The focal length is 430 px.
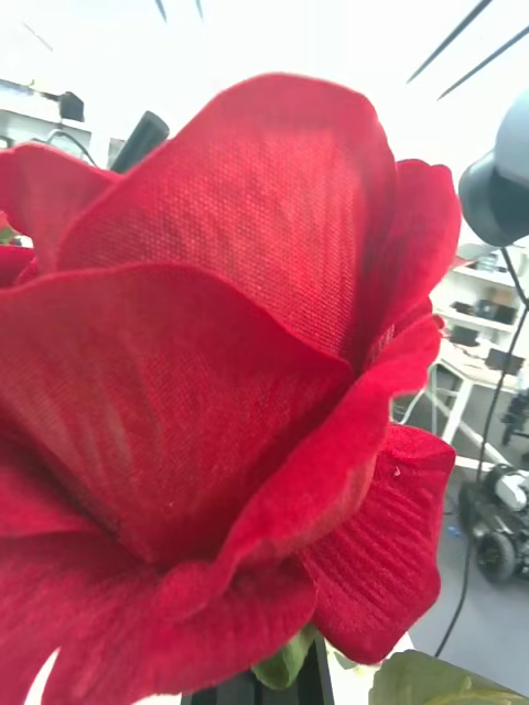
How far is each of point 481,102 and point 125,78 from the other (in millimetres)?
3930

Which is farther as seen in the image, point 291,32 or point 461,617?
point 291,32

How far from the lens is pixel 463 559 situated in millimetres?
2039

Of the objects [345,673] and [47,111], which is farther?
[47,111]

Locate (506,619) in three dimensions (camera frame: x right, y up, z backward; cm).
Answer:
(98.7, -108.0, -172.5)

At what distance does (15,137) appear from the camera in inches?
206.98

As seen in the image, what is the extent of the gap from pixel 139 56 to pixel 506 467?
518.6 cm

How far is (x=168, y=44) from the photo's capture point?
13.885 feet

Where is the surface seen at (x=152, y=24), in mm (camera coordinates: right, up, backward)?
(-1024, 3084, -4007)

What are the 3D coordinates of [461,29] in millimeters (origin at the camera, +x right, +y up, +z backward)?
(1410, 2297, -3025)

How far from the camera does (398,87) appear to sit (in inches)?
154.82

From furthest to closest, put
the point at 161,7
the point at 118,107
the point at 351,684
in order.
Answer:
the point at 118,107 → the point at 161,7 → the point at 351,684

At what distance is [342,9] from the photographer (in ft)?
10.660

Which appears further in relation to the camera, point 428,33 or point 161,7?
point 161,7

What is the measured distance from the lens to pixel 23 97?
5.180 metres

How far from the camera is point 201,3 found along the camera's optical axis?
11.909 ft

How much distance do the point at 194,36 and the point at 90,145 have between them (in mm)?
1988

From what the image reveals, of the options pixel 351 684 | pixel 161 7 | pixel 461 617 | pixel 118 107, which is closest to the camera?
pixel 351 684

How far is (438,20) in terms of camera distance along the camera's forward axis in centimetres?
304.4

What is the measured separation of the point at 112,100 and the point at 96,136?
45.4cm

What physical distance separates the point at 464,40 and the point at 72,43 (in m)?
4.103

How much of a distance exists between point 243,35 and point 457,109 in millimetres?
2076

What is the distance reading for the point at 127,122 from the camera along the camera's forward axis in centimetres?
515.2
